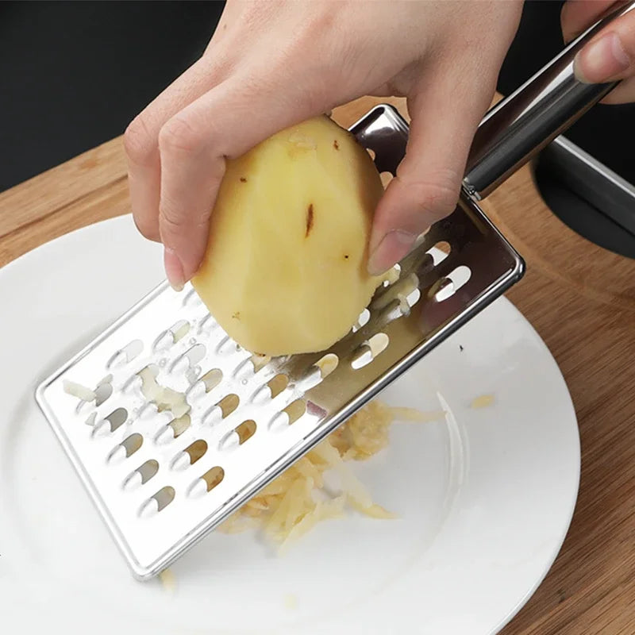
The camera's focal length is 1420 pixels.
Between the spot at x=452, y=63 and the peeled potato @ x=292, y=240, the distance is 8.3 cm.
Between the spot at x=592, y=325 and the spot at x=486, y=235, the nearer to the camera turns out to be the spot at x=486, y=235.
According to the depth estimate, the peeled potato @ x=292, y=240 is 45.9 cm from the camera.
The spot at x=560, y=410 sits 53.5 cm from the camera.
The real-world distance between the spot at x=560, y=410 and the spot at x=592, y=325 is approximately 6.4 cm.
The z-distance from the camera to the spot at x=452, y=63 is 47.8 cm.
